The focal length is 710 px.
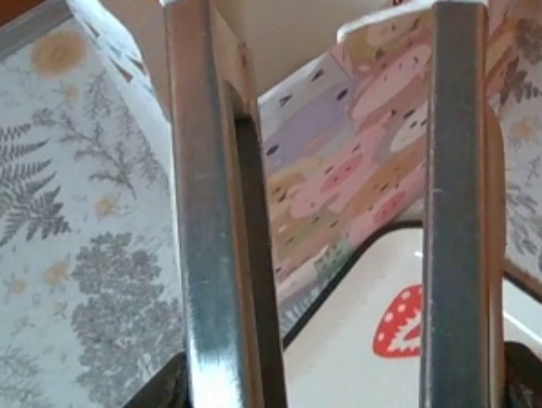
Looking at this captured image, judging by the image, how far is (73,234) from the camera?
1.752ft

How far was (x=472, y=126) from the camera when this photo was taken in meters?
0.082

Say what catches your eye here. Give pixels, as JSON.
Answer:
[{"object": "bag", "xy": [347, 11]}]

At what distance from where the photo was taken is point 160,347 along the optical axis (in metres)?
0.492

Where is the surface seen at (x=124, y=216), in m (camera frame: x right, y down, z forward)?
(-0.107, 0.008, 0.533)

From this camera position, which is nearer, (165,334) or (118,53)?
(118,53)

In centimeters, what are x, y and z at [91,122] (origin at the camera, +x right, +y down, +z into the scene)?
(-14.1, -6.5, 56.9)

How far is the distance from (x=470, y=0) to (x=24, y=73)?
566 mm

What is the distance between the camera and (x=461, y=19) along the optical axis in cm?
8.6

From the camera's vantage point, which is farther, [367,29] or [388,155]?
[388,155]

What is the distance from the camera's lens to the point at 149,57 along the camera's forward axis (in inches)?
10.71

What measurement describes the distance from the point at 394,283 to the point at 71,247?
0.234 meters

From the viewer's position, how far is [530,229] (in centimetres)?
48.5

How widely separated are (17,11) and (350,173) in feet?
1.454

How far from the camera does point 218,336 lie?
0.081 meters

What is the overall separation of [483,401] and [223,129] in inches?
1.70

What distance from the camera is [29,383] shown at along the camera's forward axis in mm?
496

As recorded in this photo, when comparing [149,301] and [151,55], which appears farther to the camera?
[149,301]
